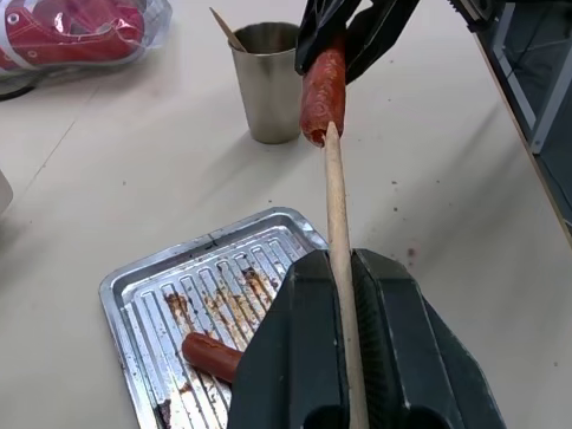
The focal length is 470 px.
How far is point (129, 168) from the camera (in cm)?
38.7
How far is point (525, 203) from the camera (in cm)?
34.8
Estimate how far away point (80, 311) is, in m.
0.281
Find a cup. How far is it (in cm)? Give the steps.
Position in the image: (268, 80)
Opposite edges: (263, 22), (269, 143)
Span in the image = sqrt((269 - 263)**2 + (143 - 22)**2) = 121 px
Actual span ~ 9.7 cm
Distance = focal length * actual span / span in the image = 470 * 9.7 / 121 = 37.7 cm
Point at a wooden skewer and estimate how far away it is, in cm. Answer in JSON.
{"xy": [337, 209], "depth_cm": 11.0}
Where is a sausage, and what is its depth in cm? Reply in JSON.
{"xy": [324, 85], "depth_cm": 16.7}
